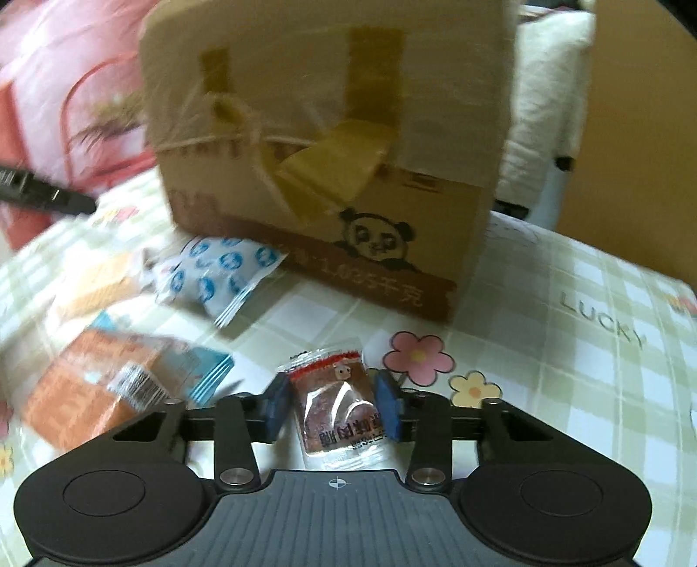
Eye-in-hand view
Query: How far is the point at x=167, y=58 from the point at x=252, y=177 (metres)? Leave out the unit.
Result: 0.132
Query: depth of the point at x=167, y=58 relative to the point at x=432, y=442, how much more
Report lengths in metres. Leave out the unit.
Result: 0.105
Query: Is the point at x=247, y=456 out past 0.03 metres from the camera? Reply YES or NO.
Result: YES.
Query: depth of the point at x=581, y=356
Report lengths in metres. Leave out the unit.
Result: 0.181
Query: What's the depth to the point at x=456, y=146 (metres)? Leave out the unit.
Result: 0.133
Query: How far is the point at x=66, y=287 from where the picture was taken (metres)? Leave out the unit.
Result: 0.223
